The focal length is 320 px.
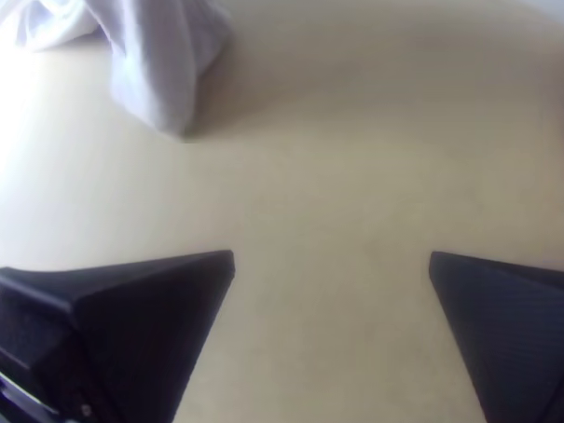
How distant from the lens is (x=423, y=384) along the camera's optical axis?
0.545 feet

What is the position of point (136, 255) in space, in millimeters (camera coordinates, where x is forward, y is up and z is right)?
(212, -33, -105)

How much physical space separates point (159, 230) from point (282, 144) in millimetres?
108

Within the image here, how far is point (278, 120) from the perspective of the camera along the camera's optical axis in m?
0.236

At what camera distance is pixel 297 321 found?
0.619ft

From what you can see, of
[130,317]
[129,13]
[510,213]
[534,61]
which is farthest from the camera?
[534,61]

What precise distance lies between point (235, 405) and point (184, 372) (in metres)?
0.121

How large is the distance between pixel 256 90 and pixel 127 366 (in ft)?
0.758

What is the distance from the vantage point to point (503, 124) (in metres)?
0.217

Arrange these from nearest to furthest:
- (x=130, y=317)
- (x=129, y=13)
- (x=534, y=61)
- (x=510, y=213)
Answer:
(x=130, y=317)
(x=129, y=13)
(x=510, y=213)
(x=534, y=61)

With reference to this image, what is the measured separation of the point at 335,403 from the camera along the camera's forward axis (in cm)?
16.9

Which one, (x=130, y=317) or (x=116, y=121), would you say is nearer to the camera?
(x=130, y=317)

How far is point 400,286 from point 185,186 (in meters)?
0.161

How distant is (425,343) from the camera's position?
175mm

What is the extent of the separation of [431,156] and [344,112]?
74 millimetres

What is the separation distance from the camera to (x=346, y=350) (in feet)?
0.590

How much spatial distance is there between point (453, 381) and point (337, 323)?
0.286 feet

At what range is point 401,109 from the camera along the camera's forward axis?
0.755 ft

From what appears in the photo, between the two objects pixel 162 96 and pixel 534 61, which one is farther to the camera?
pixel 534 61

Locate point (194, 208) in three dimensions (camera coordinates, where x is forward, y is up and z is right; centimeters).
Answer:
(21.9, 0.1, -6.2)

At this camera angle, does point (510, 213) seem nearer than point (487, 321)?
No

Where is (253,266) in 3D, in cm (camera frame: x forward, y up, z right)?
(20.2, -3.5, -1.9)

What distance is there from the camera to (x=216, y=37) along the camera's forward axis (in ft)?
0.829
